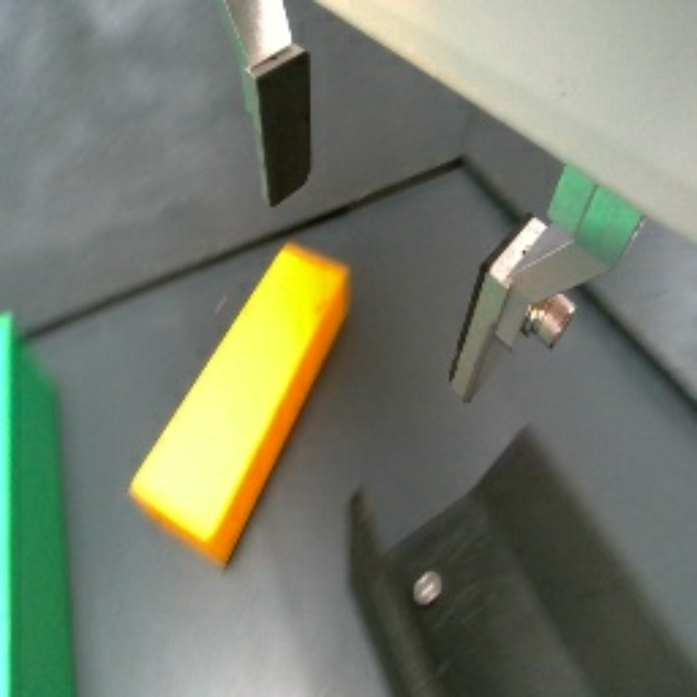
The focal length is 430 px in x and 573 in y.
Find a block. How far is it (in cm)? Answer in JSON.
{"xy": [211, 464], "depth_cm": 21.3}
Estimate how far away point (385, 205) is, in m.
0.369
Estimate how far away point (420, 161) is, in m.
0.375
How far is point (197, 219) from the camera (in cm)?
32.1
